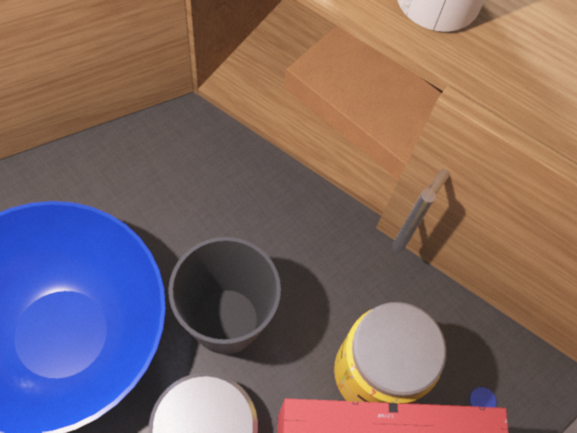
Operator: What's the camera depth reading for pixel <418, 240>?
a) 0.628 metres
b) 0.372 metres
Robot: a)
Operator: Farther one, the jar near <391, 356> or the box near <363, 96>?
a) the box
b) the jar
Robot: a)
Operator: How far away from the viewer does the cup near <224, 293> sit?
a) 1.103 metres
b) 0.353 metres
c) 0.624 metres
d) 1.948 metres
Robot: c)
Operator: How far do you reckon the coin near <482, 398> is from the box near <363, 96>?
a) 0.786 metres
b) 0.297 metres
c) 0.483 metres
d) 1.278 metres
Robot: b)
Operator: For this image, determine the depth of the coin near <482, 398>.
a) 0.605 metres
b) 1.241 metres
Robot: a)
